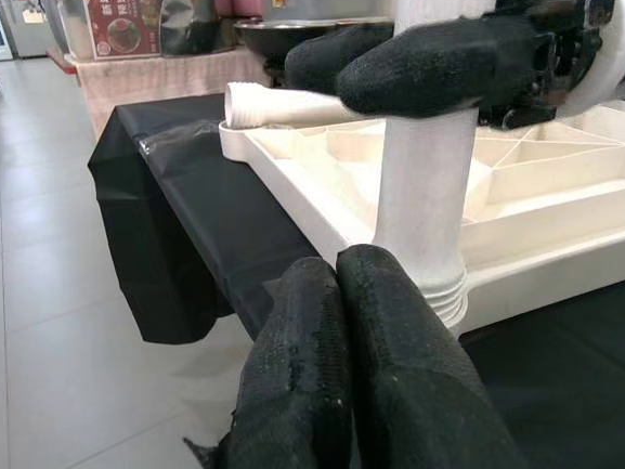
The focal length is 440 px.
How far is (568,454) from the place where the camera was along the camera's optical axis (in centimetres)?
18.9

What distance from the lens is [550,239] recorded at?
259mm

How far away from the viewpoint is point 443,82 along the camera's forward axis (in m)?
0.134

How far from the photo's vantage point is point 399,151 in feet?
0.610

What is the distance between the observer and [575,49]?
15.0cm

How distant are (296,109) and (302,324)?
440mm

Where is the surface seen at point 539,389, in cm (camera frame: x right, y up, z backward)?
(11.2, -7.6, -21.9)

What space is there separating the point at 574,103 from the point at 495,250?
9.7 centimetres

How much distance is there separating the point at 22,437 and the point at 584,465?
1081mm

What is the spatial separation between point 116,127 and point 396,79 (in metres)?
0.689

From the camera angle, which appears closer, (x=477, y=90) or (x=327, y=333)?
(x=327, y=333)

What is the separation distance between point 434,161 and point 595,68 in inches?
2.58

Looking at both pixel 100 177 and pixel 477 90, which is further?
pixel 100 177

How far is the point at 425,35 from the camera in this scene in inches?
5.26

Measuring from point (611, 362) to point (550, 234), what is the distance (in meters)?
0.074

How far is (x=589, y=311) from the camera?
0.266 metres

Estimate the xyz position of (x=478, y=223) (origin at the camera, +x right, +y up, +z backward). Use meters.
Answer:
(0.088, 0.006, -0.233)

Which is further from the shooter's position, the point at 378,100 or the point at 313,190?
the point at 313,190

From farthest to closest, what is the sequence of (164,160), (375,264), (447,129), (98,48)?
(98,48) → (164,160) → (447,129) → (375,264)

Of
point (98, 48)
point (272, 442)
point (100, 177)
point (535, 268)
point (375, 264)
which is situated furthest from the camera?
point (98, 48)

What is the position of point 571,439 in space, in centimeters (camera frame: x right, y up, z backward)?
(11.4, -9.0, -19.6)

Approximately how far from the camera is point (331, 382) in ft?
0.202

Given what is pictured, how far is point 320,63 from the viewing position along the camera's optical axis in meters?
0.186
